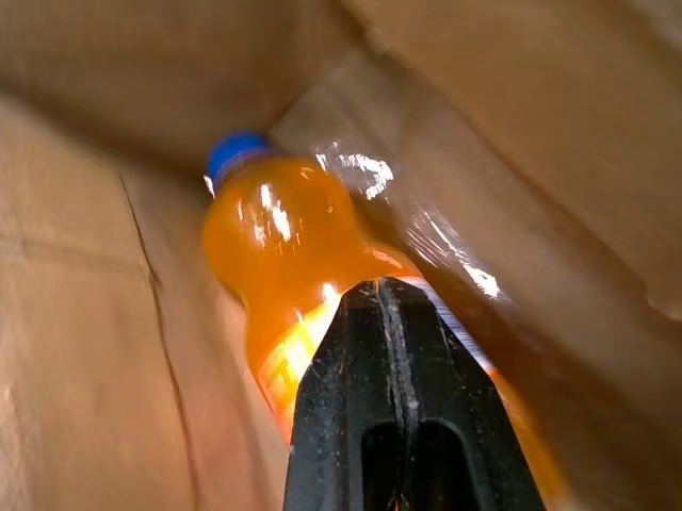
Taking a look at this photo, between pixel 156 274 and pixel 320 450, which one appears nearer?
pixel 320 450

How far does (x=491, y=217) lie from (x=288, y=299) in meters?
0.074

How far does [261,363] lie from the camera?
10.9 cm

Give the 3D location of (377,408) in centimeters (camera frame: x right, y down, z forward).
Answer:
(0.6, 2.2, 5.9)

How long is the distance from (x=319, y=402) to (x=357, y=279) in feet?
0.164

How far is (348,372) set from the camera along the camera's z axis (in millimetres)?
63

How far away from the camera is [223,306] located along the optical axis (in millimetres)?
146

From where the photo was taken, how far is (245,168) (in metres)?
0.134

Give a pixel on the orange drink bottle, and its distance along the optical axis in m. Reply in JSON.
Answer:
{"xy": [272, 249], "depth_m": 0.118}

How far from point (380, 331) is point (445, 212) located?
87 mm

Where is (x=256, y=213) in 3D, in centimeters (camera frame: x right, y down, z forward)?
(-2.4, -1.2, 12.4)

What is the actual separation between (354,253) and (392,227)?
43 mm

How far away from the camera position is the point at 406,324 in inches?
2.81

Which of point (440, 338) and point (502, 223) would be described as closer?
point (440, 338)

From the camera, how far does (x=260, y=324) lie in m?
0.113

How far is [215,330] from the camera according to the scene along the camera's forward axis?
14.2 centimetres

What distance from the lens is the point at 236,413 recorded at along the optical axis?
0.135 meters

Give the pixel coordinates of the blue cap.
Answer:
[233,151]
